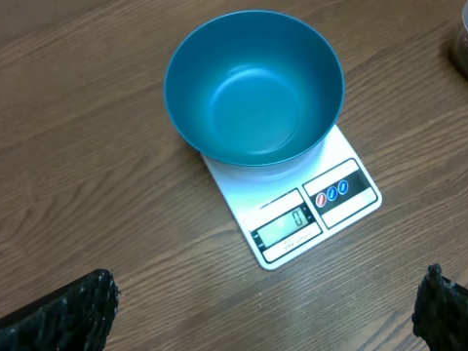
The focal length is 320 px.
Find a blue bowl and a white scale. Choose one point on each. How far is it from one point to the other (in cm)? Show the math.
Blue bowl: at (255, 86), depth ≈ 36.0 cm
White scale: at (299, 199), depth ≈ 34.2 cm
Gap across the image ≈ 13.6 cm
Depth gap = 36.0 - 34.2 = 1.8 cm
Distance = √(gap across the image² + depth gap²) = √(13.6² + 1.8²) = 13.7 cm
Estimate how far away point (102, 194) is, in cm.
36.3
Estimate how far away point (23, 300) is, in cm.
32.6
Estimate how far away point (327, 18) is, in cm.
44.8
